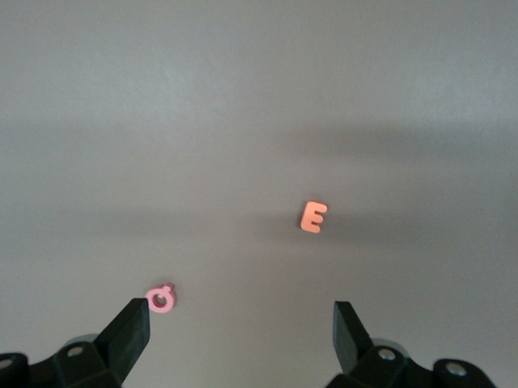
Q: I want to know how far the pink letter at (x=161, y=299) is from the camera. A rough figure will do.
A: 0.37m.
Q: open gripper how much for the orange letter at (x=312, y=217)? A rough figure will do.
A: 0.02m.
Q: What's the span of the orange letter at (x=312, y=217) along its longest direction? A rough figure will do.
A: 0.03m.
Q: Any idea how far the pink letter at (x=161, y=299) is from the orange letter at (x=312, y=217)? A rough figure will do.
A: 0.20m.
